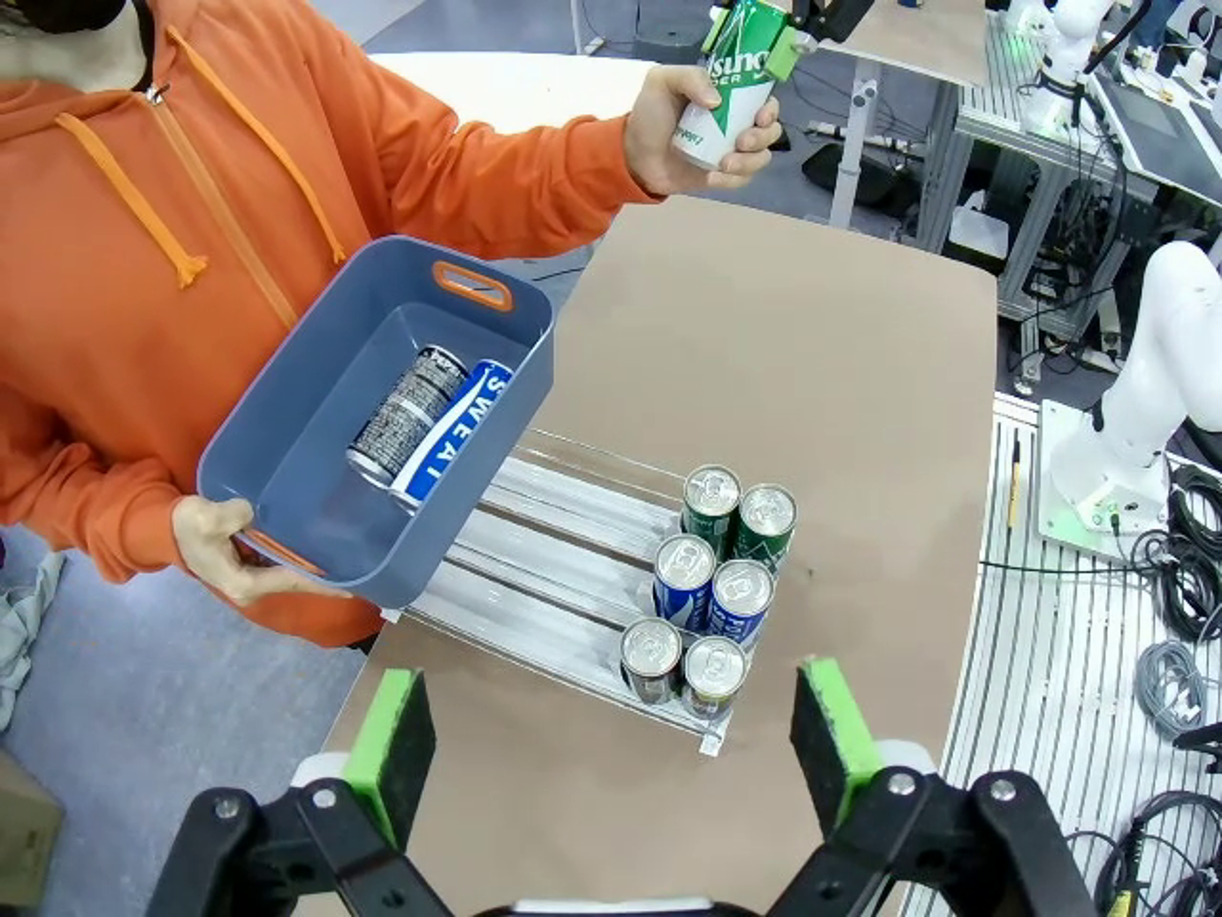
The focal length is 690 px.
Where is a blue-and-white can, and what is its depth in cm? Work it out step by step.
Position in the image: (409, 486)
Opposite edges: (400, 501), (499, 365)
Apparent span = √((499 − 400)² + (501 − 365)²) = 168 px
True span ≈ 13.4 cm
Depth = focal length × true span / apparent span = 690 × 13.4 / 168 = 55.0 cm
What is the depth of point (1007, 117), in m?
1.41
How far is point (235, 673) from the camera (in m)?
1.58
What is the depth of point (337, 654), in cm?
160.4
